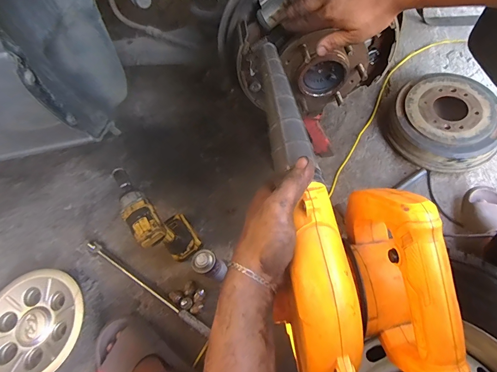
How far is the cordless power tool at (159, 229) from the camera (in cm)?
72.8
